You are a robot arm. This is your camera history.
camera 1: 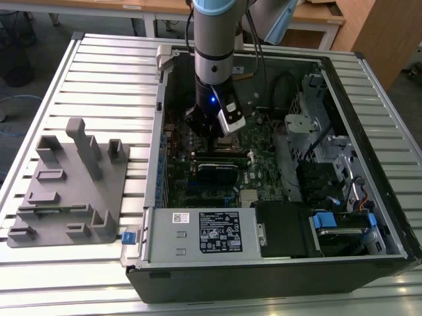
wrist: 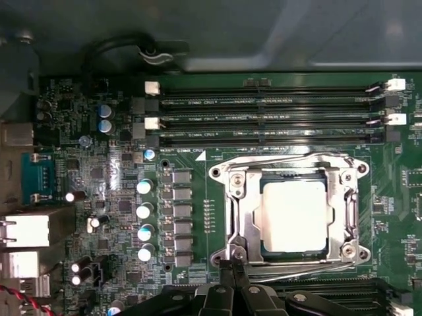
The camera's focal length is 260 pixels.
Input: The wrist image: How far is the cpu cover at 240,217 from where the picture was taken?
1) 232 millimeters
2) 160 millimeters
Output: 2) 160 millimeters
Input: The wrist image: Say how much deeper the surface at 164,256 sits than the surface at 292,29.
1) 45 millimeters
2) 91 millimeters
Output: 1) 45 millimeters
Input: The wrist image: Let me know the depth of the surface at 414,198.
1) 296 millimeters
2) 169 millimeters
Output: 2) 169 millimeters
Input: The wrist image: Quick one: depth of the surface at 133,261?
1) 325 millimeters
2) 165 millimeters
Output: 2) 165 millimeters
